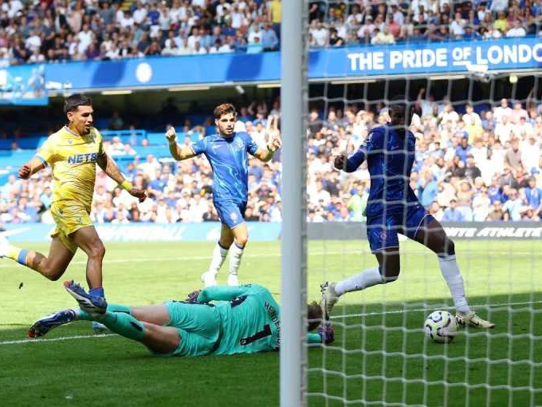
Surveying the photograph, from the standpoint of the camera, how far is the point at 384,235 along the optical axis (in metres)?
8.80

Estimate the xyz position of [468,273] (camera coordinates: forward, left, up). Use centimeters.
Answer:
(1520, -282, -100)

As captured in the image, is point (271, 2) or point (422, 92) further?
point (271, 2)

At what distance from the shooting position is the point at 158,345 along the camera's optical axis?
7.54 metres

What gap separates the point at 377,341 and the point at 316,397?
2.29 meters

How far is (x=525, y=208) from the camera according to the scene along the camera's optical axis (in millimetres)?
11289

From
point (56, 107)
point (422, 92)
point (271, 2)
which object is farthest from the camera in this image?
point (56, 107)

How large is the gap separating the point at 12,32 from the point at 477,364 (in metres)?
30.7

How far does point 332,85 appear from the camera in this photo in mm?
8555

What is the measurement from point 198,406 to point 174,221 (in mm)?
23289

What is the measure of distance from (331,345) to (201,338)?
1033mm

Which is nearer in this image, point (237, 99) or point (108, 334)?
point (108, 334)

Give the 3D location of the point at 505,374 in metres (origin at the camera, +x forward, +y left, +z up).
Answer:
(6.86, -1.51, -1.10)

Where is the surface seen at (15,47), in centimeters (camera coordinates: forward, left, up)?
(3481, 837, 511)

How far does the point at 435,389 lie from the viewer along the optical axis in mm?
6344

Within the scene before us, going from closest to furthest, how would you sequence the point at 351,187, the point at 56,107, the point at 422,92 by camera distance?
the point at 422,92 → the point at 351,187 → the point at 56,107

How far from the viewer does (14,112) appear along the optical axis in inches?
1485

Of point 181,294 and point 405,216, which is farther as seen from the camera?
point 181,294

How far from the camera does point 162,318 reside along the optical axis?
7.47m

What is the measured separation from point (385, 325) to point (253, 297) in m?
2.04

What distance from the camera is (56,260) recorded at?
996 cm

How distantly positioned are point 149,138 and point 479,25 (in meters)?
26.5

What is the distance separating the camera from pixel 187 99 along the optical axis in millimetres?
35562
